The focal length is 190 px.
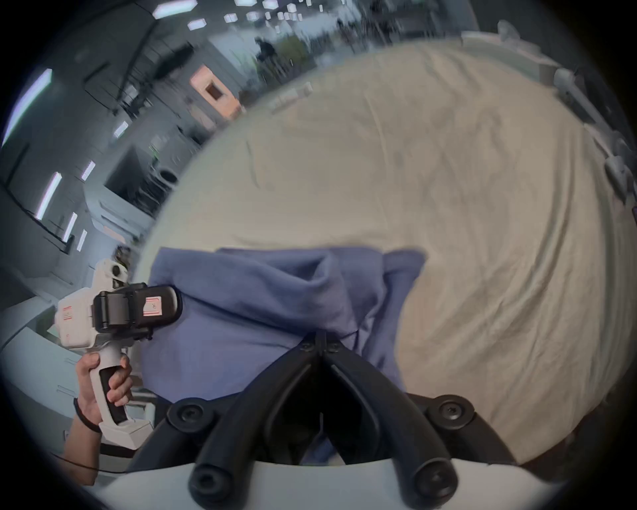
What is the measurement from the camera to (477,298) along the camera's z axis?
8.9cm

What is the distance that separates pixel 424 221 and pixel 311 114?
0.312 m

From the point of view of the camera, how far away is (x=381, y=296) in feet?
0.383

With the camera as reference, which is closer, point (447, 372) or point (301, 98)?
point (447, 372)

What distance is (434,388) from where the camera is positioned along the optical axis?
8.1cm

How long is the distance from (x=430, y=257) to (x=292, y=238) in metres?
0.125

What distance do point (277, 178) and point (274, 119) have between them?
27.7 cm

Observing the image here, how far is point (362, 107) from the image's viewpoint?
0.225 meters

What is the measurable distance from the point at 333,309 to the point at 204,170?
69.0 cm

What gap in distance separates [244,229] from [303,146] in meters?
0.146

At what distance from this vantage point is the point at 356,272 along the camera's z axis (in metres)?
0.123

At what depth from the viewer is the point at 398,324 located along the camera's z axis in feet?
0.360

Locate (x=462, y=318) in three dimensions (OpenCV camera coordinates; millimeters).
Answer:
(89, 39, 90)

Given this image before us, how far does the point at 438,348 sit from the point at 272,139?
40.1 centimetres

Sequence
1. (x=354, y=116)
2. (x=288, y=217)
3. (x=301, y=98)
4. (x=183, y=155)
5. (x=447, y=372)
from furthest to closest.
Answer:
(x=183, y=155) > (x=301, y=98) > (x=354, y=116) > (x=288, y=217) > (x=447, y=372)

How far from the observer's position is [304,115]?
0.306 meters

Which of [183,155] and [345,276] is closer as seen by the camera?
[345,276]

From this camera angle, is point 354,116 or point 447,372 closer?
point 447,372

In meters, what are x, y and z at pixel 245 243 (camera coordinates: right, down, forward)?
(-0.090, -0.015, 0.221)

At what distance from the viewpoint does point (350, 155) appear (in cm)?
19.0

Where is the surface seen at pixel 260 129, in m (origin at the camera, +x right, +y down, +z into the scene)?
(-0.146, -0.320, 0.399)

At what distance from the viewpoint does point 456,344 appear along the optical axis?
86 millimetres

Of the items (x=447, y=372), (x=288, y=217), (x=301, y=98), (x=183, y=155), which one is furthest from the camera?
(x=183, y=155)
